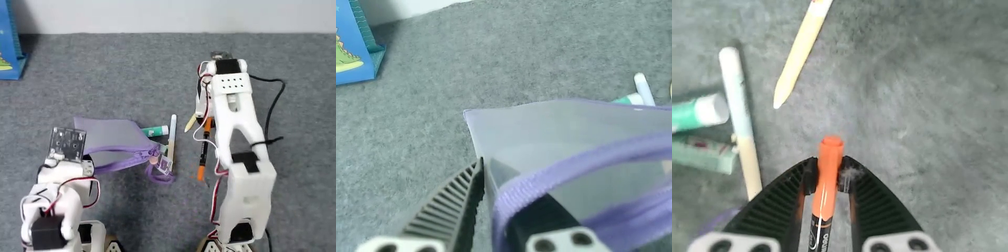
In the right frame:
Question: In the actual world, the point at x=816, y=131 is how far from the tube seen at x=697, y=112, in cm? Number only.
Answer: 8.3

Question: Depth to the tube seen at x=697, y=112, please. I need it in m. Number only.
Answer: 0.164

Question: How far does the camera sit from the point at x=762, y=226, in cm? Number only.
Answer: 8.1

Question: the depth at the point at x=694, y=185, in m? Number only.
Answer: 0.211

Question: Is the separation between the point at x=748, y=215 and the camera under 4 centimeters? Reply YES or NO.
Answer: NO

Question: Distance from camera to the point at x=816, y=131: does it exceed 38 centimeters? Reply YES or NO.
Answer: NO

